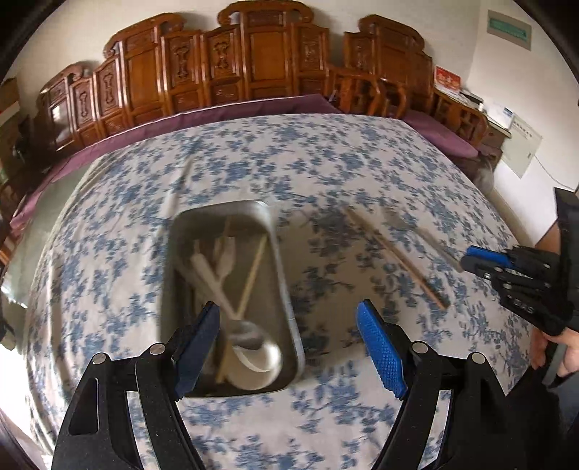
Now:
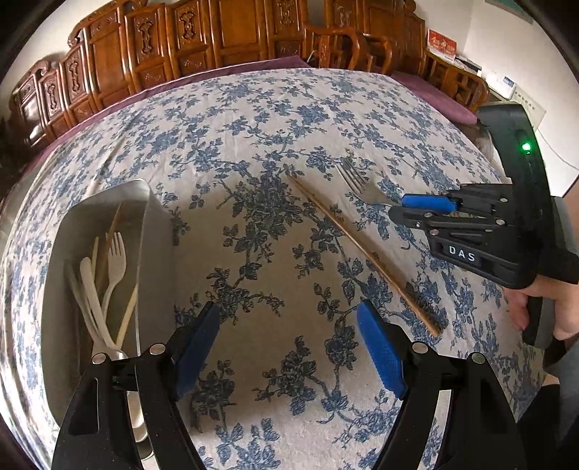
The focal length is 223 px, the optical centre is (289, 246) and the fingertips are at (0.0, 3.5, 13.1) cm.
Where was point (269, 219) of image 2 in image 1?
[338, 237]
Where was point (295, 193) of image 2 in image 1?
[351, 221]
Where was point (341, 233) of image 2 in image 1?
[383, 247]
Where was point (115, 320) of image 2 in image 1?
[235, 300]
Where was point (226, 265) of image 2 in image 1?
[315, 264]
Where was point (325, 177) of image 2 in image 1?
[368, 211]
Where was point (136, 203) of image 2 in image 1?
[244, 217]
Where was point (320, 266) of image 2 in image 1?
[373, 266]
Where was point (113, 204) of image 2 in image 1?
[222, 216]
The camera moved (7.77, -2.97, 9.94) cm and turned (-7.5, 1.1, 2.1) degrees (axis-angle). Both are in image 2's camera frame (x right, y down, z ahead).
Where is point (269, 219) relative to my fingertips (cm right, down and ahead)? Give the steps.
Match in image 1: (338, 237)
Lens distortion: small
Corrected for the turn = (338, 237) rotated by (7.5, -1.1, -2.1) degrees = (333, 206)
Parallax in x = 333 − 269 = 64 px
Pixels from centre = 333 − 289 = 44 px
Depth = (focal length × move right − pixels from centre × move ahead) ÷ parallax = (223 × 7.77 − 44 × 9.94) ÷ 64 = (1732.71 − 437.36) ÷ 64 = 1295.35 ÷ 64 = 20.2 cm
Right of the camera = (x − centre x) × depth ÷ focal length = (269 − 289) × 20.2 ÷ 223 = -1.8 cm
Down from the camera = (y − centre y) × depth ÷ focal length = (219 − 246) × 20.2 ÷ 223 = -2.4 cm
Offset = (right, down, depth) − fingertips = (-1.8, -2.4, 20.2) − (0.0, 3.5, 13.1) = (-1.8, -5.9, 7.1) cm
Would the fingertips close on that exact spot? no
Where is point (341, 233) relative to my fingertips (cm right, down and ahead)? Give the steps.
Match in image 1: (383, 247)
Lens distortion: too large to triangulate
Depth by eye ≈ 19.3 cm
Right of the camera = (x − centre x) × depth ÷ focal length = (341 − 289) × 19.3 ÷ 223 = 4.5 cm
Down from the camera = (y − centre y) × depth ÷ focal length = (233 − 246) × 19.3 ÷ 223 = -1.1 cm
Offset = (right, down, depth) − fingertips = (4.5, -1.1, 19.3) − (0.0, 3.5, 13.1) = (4.5, -4.6, 6.2) cm
Would the fingertips close on that exact spot? no
